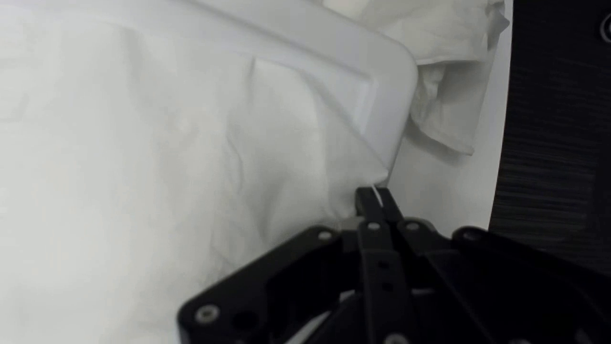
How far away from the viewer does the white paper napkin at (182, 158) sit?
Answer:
Approximately 16.0 cm.
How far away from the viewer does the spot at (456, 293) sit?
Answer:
Approximately 8.7 cm.
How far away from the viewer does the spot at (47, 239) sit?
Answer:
Approximately 15.7 cm.
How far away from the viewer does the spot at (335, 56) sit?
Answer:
Approximately 16.7 cm.
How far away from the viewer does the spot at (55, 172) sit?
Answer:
Approximately 15.6 cm.
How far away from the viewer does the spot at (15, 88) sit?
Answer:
Approximately 15.2 cm.
